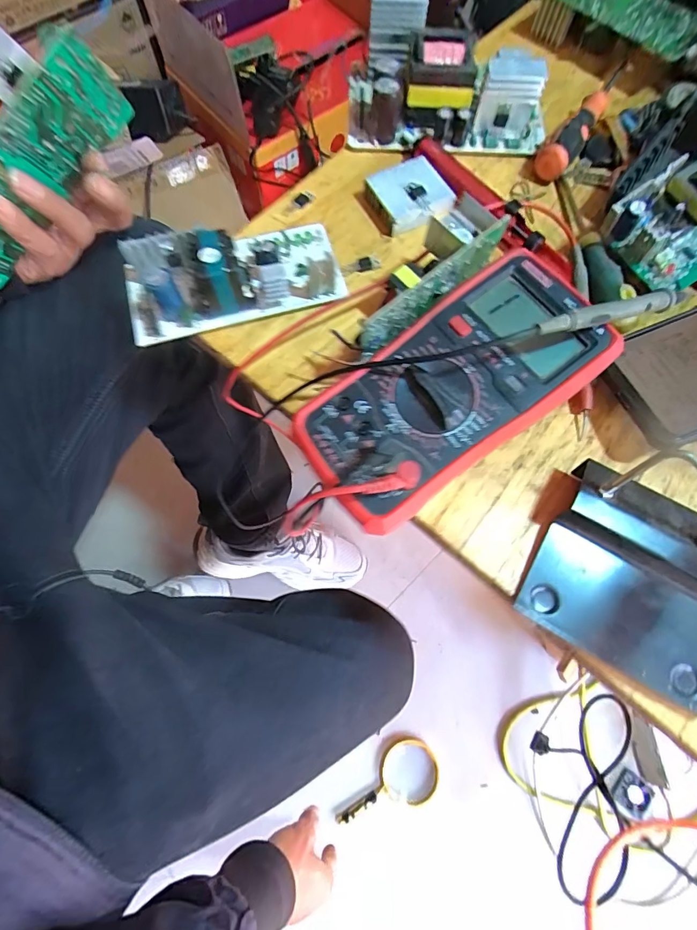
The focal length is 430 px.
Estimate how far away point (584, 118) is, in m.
0.349
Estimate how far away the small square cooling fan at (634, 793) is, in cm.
67.4
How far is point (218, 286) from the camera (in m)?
0.269
